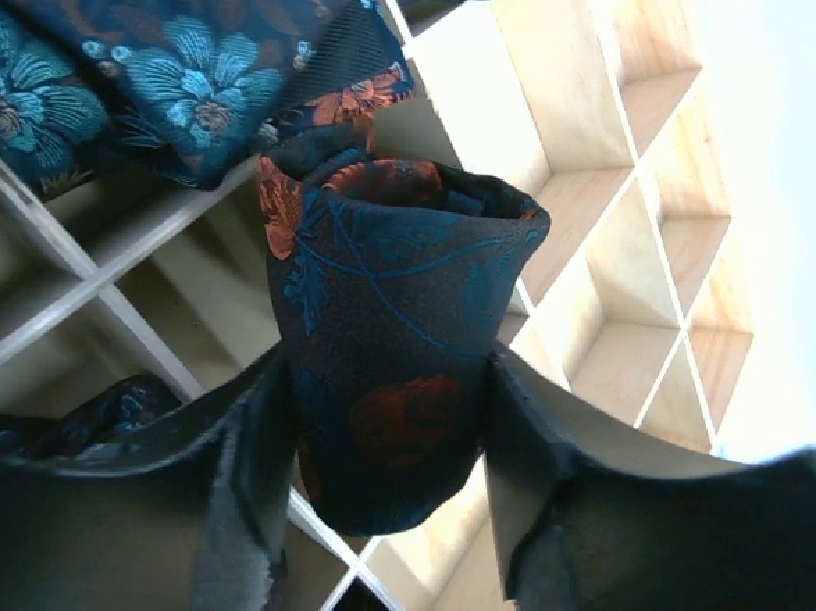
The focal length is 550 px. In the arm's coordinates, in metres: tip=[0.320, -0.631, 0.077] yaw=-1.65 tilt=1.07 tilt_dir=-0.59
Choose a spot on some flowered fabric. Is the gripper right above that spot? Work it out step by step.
Flowered fabric: at (98, 59)
Where the gripper would land: (287, 333)
Gap right in the picture ≈ -0.076 m
Gap up in the picture ≈ 0.055 m
Picture right, in the arm's axes = (cos(yaw), sin(yaw)) = (cos(-1.65), sin(-1.65)) = (-0.079, -0.997)
Picture up, in the arm's axes = (-sin(yaw), cos(yaw)) = (0.997, -0.079)
Move = gap right × picture right + gap up × picture up = -0.076 × (-0.079, -0.997) + 0.055 × (0.997, -0.079) = (0.061, 0.071) m
New position = tip + move = (0.320, -0.631) + (0.061, 0.071) = (0.381, -0.560) m
Distance to move = √(0.061² + 0.071²) = 0.094 m
Lined up (within 0.02 m)? 0.094 ≥ 0.02, so no
